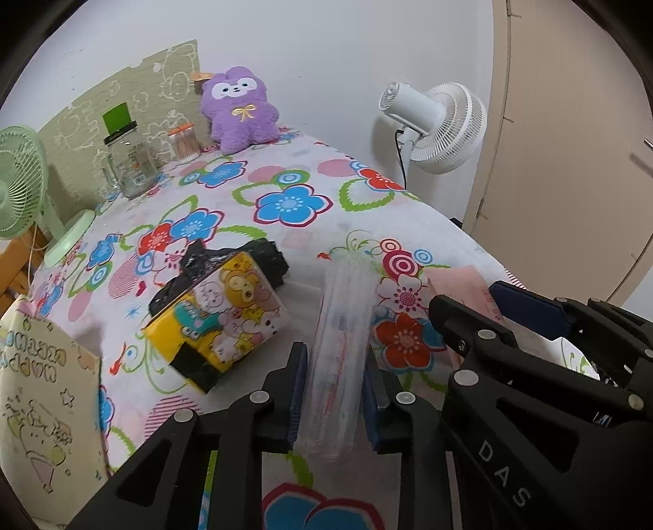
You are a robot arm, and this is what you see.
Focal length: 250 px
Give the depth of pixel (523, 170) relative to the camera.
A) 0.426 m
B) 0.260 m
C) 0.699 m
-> C
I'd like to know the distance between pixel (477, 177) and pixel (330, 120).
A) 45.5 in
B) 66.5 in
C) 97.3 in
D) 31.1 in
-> D
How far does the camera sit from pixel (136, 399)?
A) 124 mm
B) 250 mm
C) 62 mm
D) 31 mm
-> A
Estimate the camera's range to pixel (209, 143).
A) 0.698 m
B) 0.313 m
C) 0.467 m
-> C
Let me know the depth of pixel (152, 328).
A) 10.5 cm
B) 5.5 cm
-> A
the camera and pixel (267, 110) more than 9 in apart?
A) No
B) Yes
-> B
